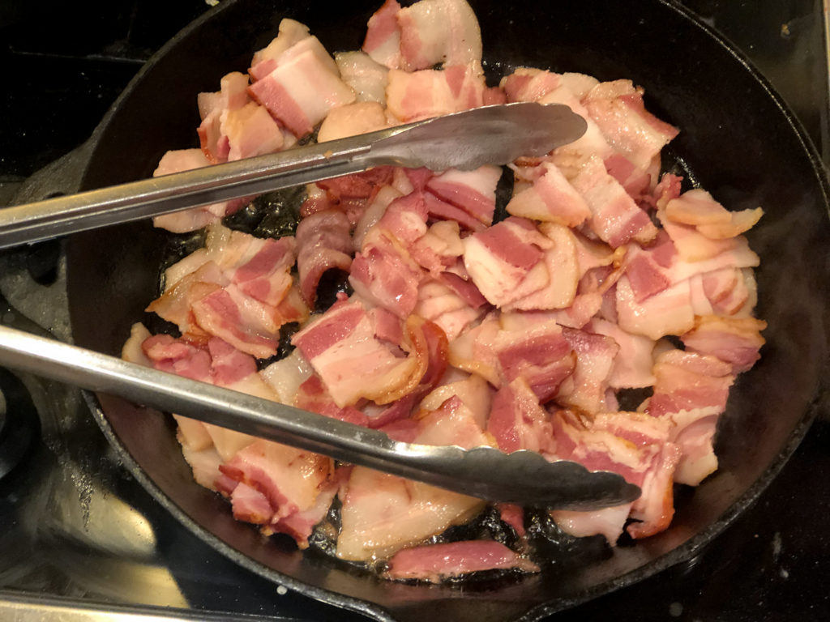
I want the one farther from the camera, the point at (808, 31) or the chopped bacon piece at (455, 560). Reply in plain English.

Looking at the point at (808, 31) and the chopped bacon piece at (455, 560), the one further back is the point at (808, 31).

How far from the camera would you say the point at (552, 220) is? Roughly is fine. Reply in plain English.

The point at (552, 220) has a depth from the camera of 374 mm.

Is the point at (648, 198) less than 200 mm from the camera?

no

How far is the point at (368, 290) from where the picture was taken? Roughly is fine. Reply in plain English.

The range from the camera to the point at (368, 290) is 364 mm.

